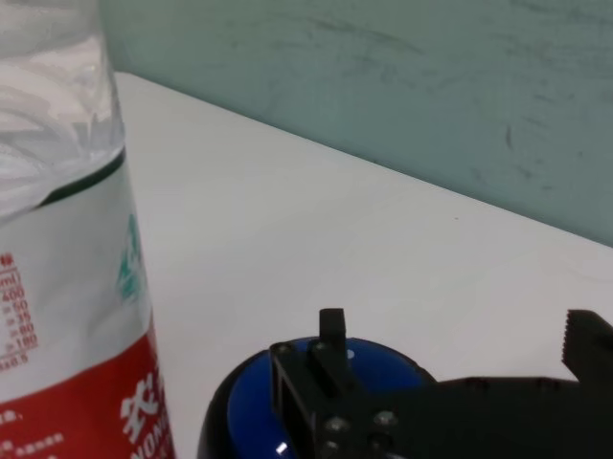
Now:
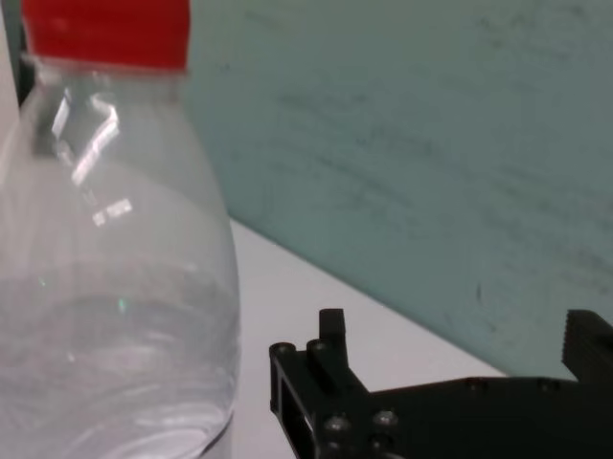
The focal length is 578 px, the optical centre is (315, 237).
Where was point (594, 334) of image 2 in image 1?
on the gripper
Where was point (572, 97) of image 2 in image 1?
out of view
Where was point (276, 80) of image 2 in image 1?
out of view
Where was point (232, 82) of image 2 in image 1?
out of view
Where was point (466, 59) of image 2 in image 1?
out of view
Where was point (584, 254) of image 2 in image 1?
out of view
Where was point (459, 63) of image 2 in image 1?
out of view
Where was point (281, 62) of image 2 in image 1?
out of view
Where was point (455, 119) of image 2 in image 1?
out of view
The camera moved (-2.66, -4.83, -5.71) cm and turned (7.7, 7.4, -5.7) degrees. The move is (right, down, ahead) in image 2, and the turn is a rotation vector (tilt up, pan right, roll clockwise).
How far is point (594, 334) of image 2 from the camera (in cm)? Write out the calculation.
Same point in image 1: it moves with the camera, so can't triangulate
Estimated depth ≈ 15.6 cm
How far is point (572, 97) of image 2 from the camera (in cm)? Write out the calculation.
Same point in image 1: out of view, so can't triangulate
Estimated depth ≈ 35.7 cm
